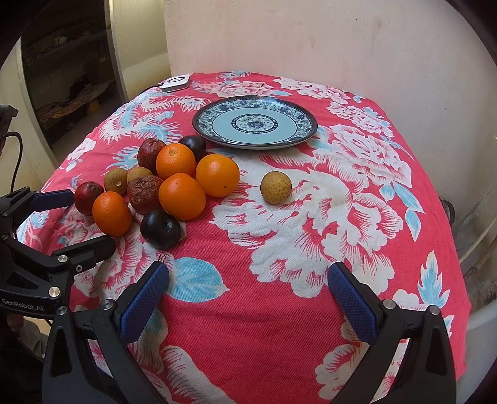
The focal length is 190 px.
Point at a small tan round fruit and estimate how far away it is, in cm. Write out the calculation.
Position in the image: (275, 184)
Edge pixels: (275, 171), (275, 204)
Span in pixels = 204 − 171 = 33 px
Actual span ≈ 2.4 cm
Distance = focal length × actual span ÷ span in pixels = 190 × 2.4 ÷ 33 = 13.8 cm
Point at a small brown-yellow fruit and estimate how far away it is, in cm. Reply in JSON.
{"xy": [139, 171], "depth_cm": 14.0}
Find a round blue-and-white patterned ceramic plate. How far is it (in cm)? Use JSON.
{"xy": [257, 122], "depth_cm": 21.8}
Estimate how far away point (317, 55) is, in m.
0.312
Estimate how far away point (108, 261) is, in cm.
11.1
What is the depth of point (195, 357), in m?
0.078
